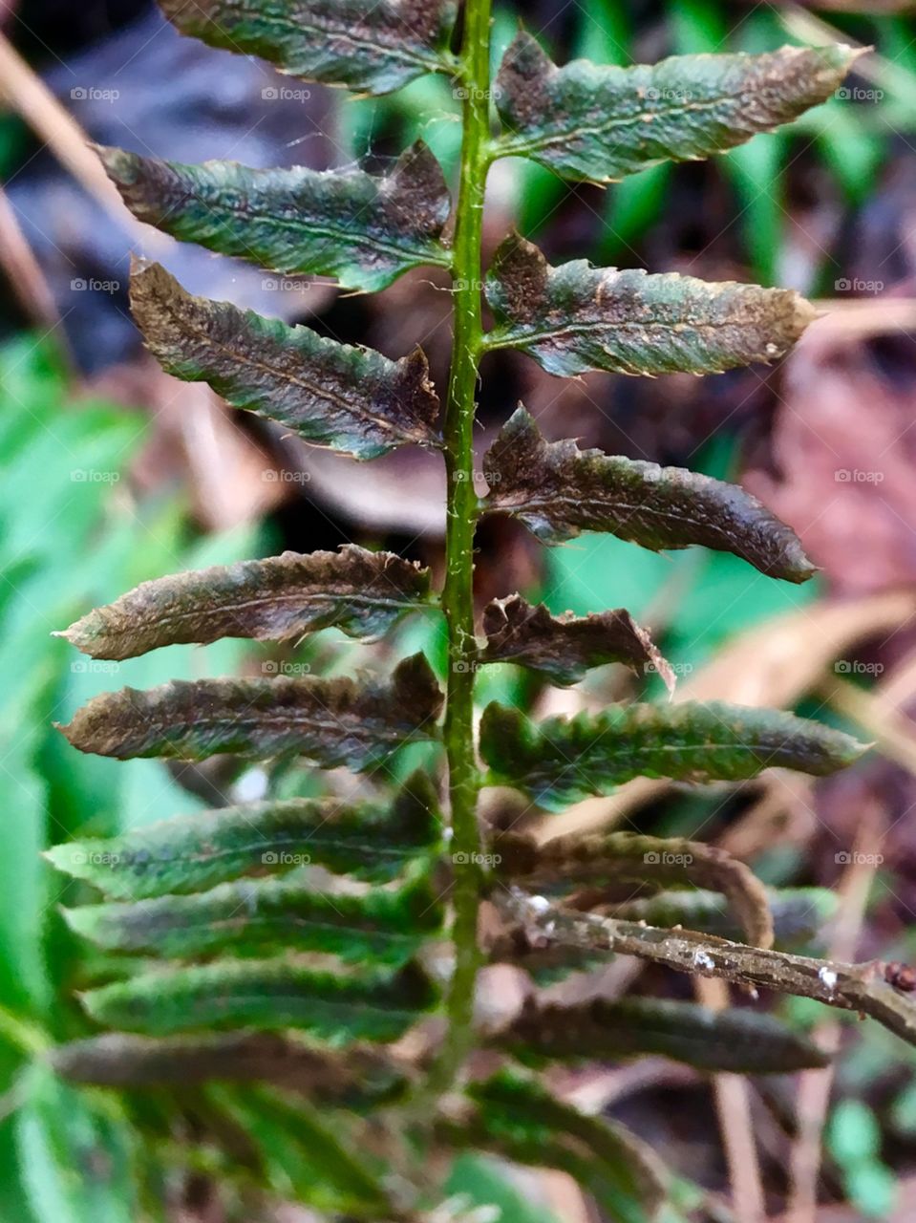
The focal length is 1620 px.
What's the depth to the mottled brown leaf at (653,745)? 16.1 cm
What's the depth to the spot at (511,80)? 14.1 cm
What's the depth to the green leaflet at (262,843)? 16.9 cm
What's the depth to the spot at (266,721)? 15.9 cm
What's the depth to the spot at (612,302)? 14.3 cm
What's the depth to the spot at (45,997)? 20.5 cm
